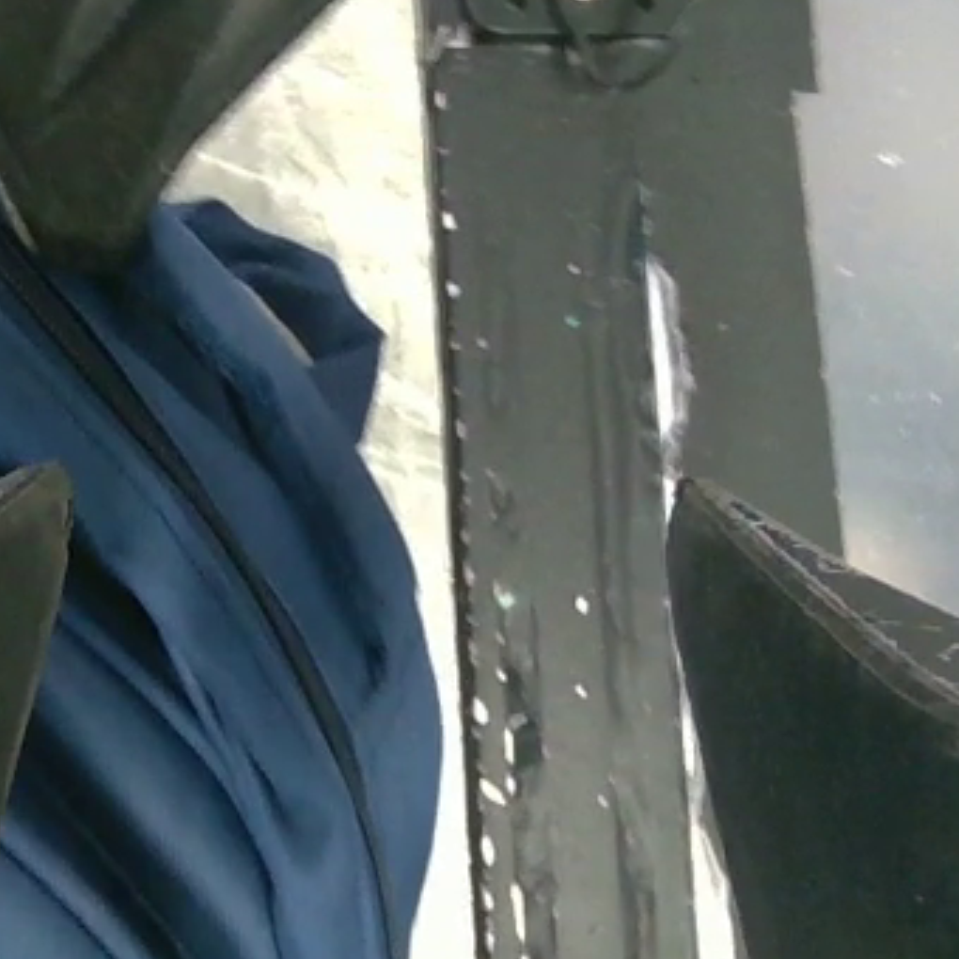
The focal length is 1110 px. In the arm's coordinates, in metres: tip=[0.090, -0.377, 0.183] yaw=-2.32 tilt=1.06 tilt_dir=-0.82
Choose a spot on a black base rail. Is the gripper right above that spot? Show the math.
Black base rail: pixel (579, 619)
Where the gripper would land: (341, 518)
Gap right in the image ≈ 0.075 m
Gap up in the image ≈ -0.025 m
Image right, in the arm's axes = (cos(yaw), sin(yaw)) = (cos(-2.32), sin(-2.32)) = (-0.681, -0.732)
Image up, in the arm's axes = (-sin(yaw), cos(yaw)) = (0.732, -0.681)
Move = gap right · image right + gap up · image up = 0.075 · (-0.681, -0.732) + (-0.025) · (0.732, -0.681) = (-0.069, -0.038) m
Goal = tip + move = (0.090, -0.377) + (-0.069, -0.038) = (0.021, -0.415) m
Length of the move = √((-0.069)² + (-0.038)²) = 0.079 m
Lined up (within 0.02 m)? 0.079 ≥ 0.02, so no
